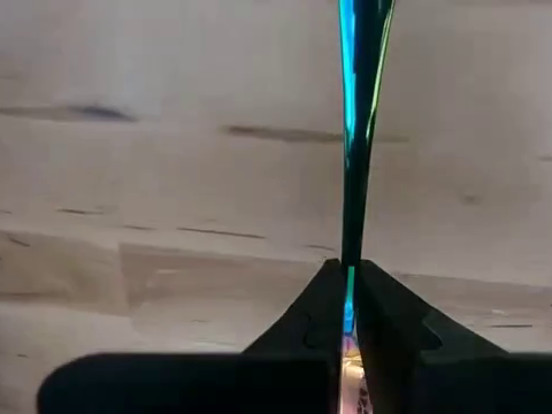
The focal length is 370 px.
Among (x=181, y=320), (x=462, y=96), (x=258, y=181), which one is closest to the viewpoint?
(x=462, y=96)

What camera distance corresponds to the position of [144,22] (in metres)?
0.111

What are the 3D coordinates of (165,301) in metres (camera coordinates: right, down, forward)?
(-0.043, 0.038, 0.151)

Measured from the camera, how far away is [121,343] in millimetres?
165

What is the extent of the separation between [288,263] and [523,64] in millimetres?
95

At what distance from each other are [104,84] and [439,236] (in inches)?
4.64

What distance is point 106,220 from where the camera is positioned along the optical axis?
0.141 meters

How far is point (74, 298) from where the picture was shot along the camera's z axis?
15.9 centimetres

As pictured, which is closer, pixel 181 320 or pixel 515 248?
pixel 515 248

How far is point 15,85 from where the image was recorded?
12.7 centimetres

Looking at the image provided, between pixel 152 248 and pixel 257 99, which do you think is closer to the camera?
pixel 257 99

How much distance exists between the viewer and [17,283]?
0.529 ft

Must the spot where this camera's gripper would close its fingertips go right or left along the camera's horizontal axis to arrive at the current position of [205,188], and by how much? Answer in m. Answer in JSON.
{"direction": "left", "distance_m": 0.044}

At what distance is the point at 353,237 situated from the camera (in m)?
0.100

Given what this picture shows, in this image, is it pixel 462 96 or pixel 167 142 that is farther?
pixel 167 142

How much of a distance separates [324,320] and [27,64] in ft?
0.399

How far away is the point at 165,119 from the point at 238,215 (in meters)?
0.039

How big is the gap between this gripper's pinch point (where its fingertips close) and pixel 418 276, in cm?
3.5

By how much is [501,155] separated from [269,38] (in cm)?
7.7

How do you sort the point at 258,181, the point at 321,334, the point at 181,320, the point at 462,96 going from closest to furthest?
the point at 321,334
the point at 462,96
the point at 258,181
the point at 181,320

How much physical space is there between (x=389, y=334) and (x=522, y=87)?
81 mm

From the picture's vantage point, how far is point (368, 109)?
0.083 meters

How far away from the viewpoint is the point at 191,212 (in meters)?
0.133

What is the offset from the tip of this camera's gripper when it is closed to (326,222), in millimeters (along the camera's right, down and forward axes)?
(-4, -14, 17)

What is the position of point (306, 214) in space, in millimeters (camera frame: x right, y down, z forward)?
(10, 3, 125)

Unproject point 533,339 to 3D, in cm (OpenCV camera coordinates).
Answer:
(9.4, 4.9, 12.8)

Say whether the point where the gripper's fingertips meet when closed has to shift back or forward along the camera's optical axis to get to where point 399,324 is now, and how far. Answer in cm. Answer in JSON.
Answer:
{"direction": "back", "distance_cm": 4.3}
